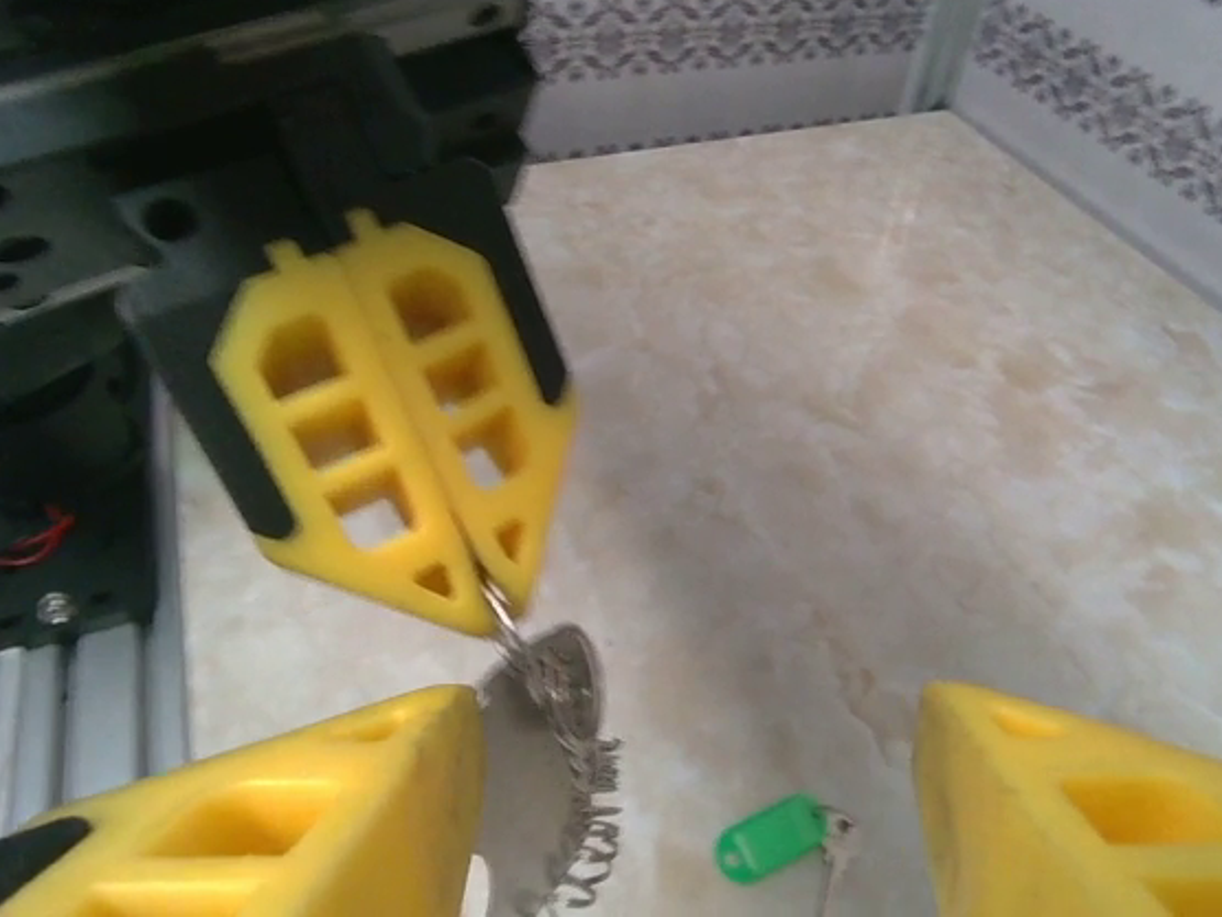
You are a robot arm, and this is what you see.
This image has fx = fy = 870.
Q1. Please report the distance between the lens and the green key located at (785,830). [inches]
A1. 13.5 inches from the camera.

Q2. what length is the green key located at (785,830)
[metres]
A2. Somewhere around 0.047 metres.

